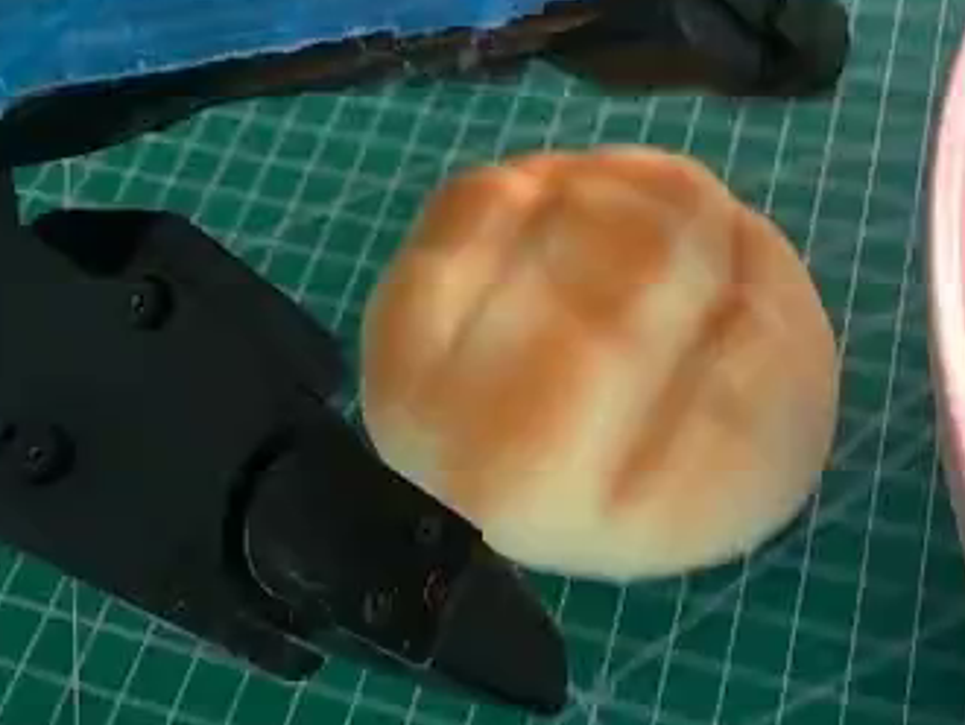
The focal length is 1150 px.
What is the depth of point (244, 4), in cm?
6.3
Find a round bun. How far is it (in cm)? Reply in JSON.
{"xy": [595, 358], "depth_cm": 16.7}
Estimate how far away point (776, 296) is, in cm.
18.0
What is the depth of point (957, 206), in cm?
12.1
